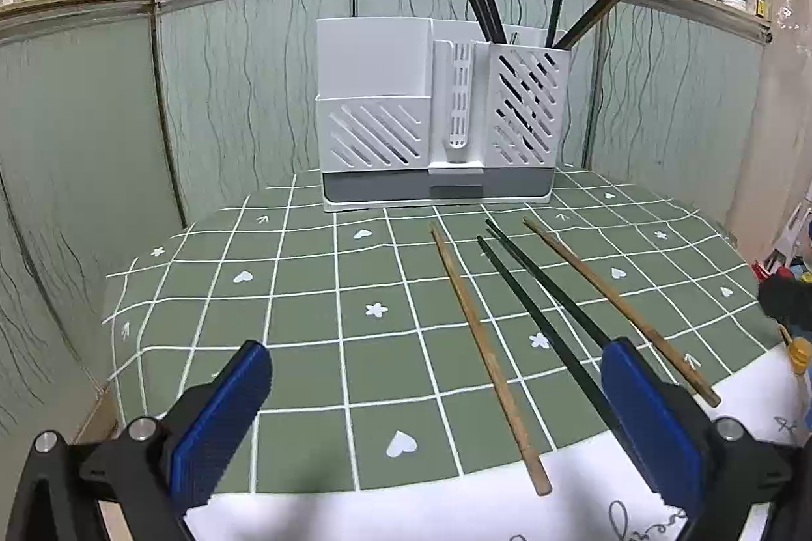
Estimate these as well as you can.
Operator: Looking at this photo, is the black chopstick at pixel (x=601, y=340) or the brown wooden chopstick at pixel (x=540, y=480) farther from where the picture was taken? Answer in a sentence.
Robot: The black chopstick is further.
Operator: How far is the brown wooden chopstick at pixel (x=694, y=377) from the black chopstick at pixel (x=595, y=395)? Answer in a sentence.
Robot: That's roughly 7.5 cm.
